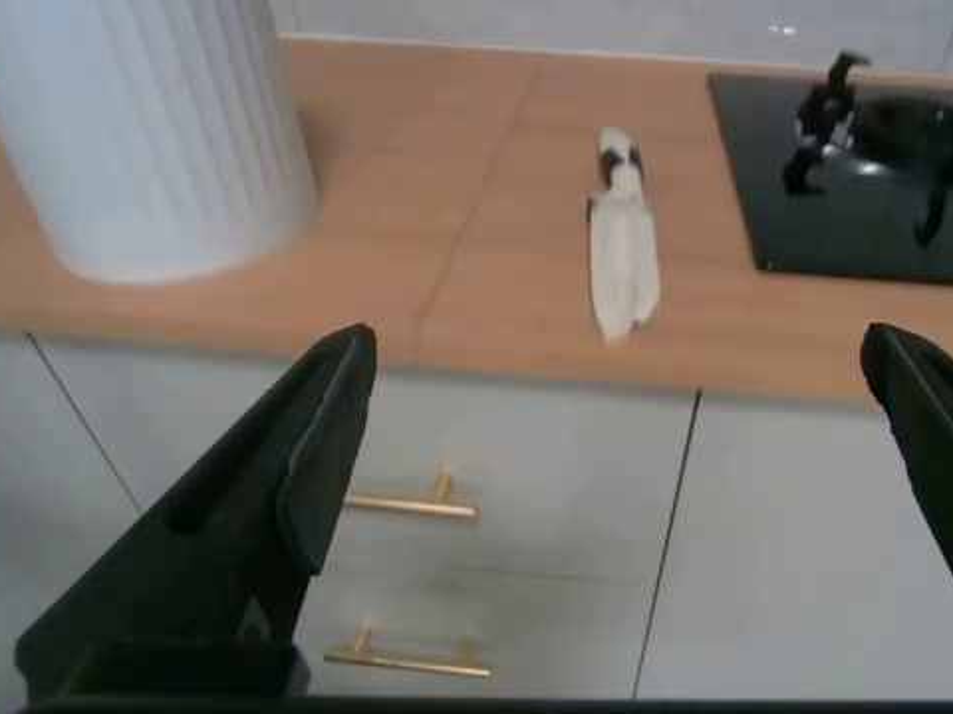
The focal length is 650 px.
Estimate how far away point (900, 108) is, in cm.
60.4
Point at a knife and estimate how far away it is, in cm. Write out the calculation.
Pixel: (622, 244)
Opposite edges: (589, 235), (654, 231)
Span in the image = sqrt((654 - 589)**2 + (235 - 231)**2) = 65 px
Actual span ~ 4.3 cm
Depth = focal length * actual span / span in the image = 650 * 4.3 / 65 = 43.0 cm
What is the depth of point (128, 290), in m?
0.370
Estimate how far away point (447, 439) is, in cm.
41.5
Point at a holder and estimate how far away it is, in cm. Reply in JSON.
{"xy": [137, 125], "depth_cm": 32.2}
